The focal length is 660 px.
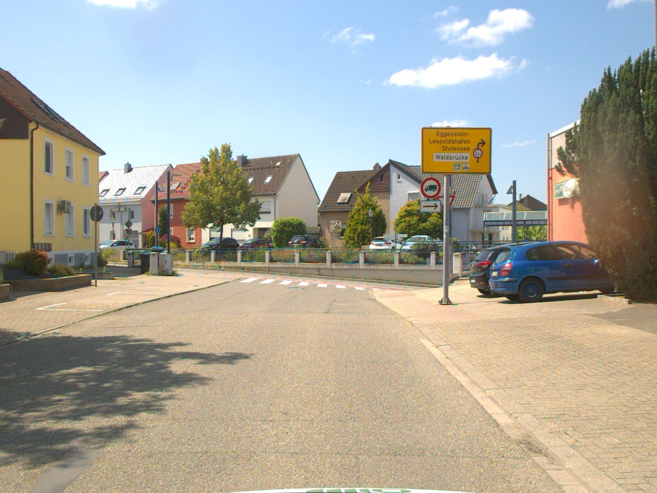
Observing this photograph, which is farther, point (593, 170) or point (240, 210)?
point (240, 210)

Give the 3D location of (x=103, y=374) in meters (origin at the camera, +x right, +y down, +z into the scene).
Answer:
(-2.71, 1.46, 7.98)

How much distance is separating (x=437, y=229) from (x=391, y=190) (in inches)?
369

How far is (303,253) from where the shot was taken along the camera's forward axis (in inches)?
1985

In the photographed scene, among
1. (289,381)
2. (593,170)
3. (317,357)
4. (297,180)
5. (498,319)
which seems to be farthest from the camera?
(297,180)

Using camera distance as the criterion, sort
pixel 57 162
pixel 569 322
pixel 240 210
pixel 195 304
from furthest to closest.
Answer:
pixel 240 210, pixel 57 162, pixel 195 304, pixel 569 322

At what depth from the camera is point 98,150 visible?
42.6 m

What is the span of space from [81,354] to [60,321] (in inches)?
205

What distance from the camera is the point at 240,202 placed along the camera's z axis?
2146 inches

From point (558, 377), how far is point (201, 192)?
49094 mm

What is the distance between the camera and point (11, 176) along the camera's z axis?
31893 mm

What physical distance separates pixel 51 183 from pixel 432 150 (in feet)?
78.8

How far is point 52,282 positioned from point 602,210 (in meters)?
16.8

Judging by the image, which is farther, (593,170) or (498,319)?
(593,170)

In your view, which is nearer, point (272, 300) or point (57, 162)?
point (272, 300)

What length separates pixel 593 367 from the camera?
799 cm

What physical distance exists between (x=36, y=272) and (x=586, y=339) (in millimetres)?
18471

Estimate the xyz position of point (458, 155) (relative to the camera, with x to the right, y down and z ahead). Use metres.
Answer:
(3.65, -2.45, 18.67)

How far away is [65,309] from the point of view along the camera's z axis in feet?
54.1

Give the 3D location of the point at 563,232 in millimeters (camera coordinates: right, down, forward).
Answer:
(8921, -512, 25223)

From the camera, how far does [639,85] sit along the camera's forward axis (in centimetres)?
1499

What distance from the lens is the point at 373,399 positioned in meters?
6.70

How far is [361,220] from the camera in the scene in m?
63.6
